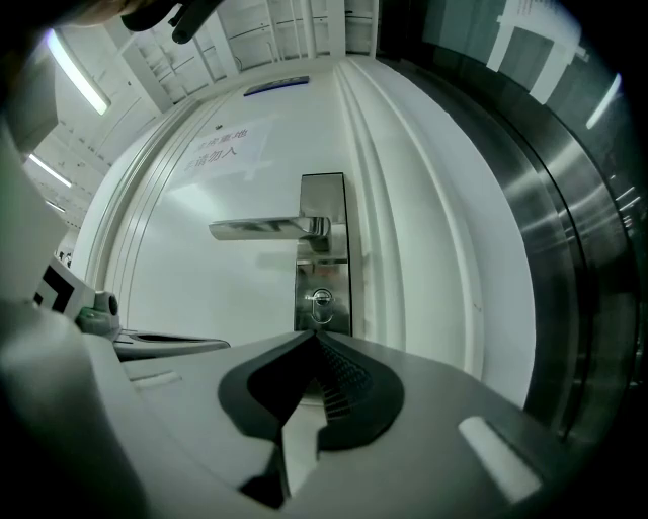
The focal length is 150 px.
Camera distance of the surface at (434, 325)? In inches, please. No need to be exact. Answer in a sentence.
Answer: Measured from the camera, the surface at (434, 325) is 5 inches away.
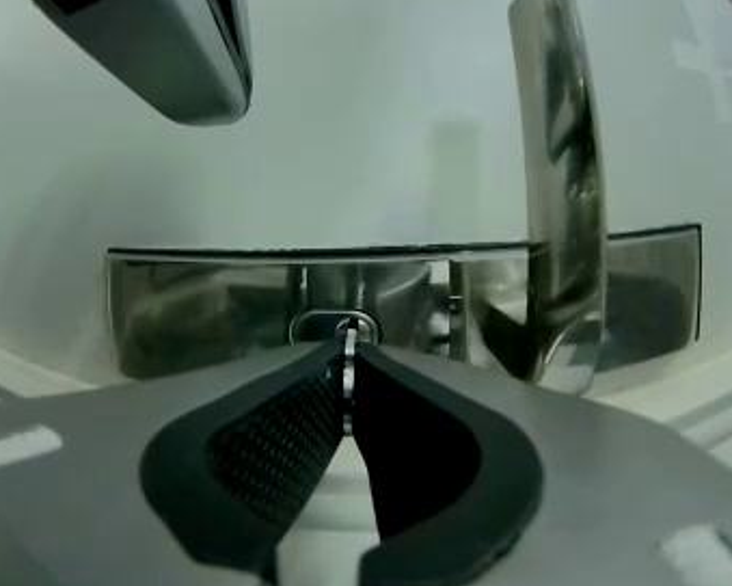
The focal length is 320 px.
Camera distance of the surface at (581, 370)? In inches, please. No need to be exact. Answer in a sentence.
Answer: Measured from the camera, the surface at (581, 370) is 4 inches away.
